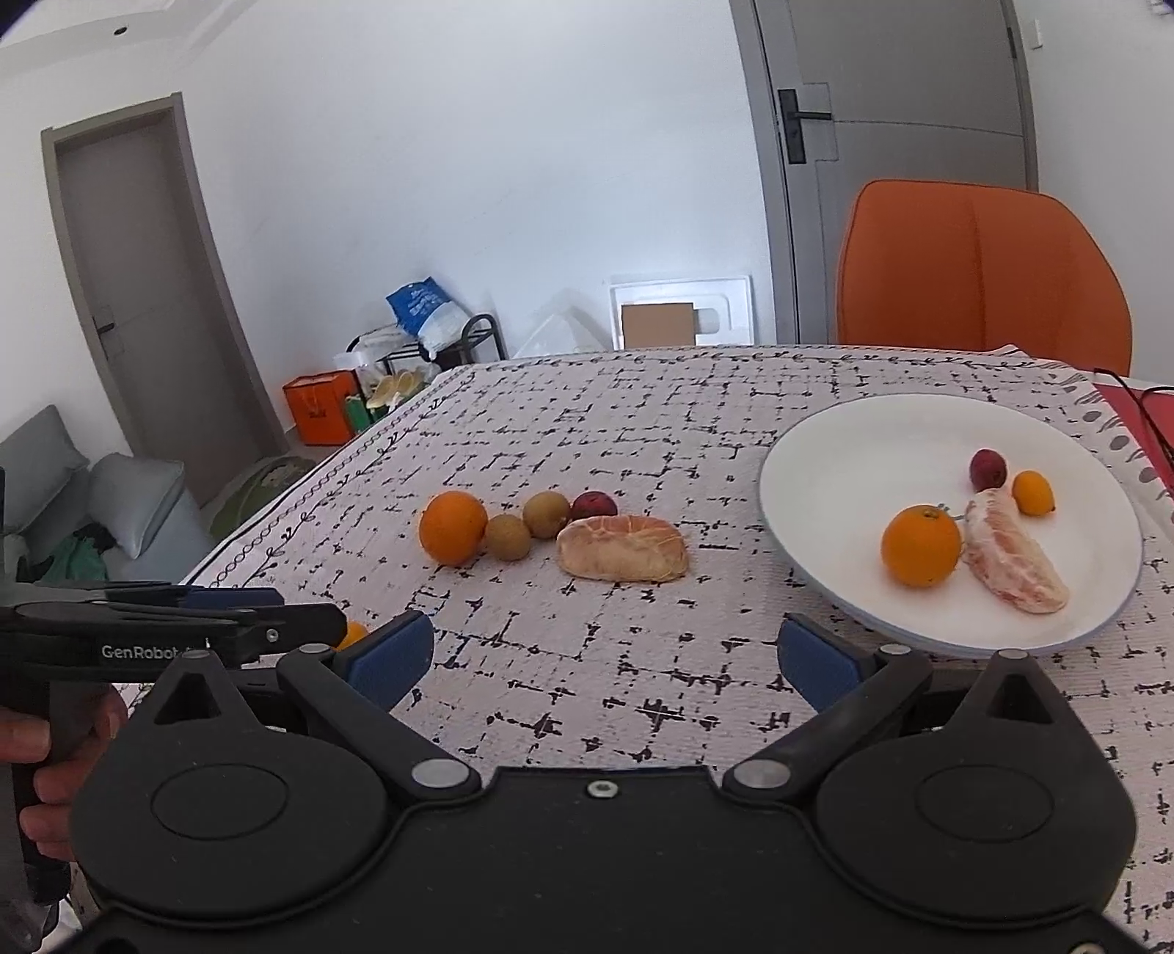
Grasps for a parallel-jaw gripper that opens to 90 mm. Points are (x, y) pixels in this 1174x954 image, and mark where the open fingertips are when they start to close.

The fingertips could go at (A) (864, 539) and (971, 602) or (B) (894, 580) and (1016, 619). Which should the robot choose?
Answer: A

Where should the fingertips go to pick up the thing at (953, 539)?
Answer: [[858, 550], [976, 585]]

